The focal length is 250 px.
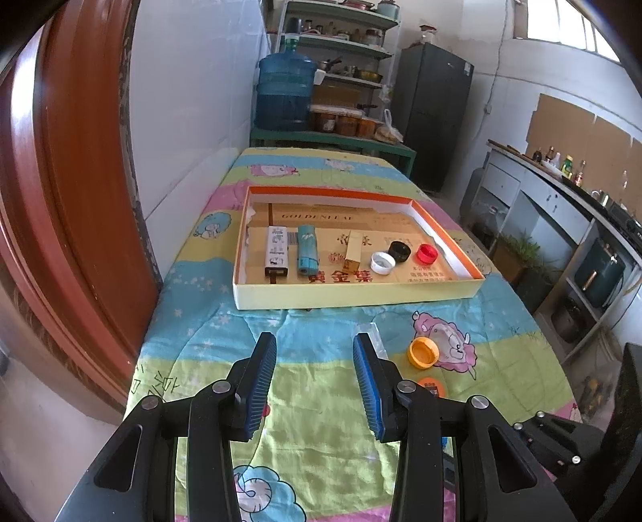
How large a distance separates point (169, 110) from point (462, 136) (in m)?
2.648

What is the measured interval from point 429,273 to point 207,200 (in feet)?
1.259

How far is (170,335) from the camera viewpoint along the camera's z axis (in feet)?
0.631

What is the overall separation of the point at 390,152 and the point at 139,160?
1.178 m

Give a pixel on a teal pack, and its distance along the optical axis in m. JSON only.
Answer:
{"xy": [307, 249], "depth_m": 0.289}

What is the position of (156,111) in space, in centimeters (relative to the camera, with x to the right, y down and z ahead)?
(-15.7, -16.0, 16.4)

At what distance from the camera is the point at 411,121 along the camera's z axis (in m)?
1.730

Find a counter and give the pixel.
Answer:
(562, 192)

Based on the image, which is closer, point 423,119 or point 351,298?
point 351,298

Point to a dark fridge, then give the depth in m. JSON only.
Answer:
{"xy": [437, 112], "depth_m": 1.663}

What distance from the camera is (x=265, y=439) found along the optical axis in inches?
5.68

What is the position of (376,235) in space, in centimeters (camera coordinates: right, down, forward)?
(8.8, -5.8, 35.5)

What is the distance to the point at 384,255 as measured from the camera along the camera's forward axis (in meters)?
0.308

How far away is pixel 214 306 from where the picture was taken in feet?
0.743

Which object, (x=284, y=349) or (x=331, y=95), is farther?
(x=331, y=95)

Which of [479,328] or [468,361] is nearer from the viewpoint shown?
[468,361]

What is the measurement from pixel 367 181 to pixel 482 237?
128.5 cm

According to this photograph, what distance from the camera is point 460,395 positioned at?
0.601 feet

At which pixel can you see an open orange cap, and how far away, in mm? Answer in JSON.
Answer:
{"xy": [423, 352], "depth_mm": 215}

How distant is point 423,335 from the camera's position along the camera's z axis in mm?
234

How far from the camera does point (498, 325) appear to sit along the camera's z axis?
0.846 feet

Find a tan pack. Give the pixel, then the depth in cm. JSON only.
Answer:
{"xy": [353, 250], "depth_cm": 29.3}

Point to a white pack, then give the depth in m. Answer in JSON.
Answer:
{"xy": [276, 250], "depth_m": 0.282}
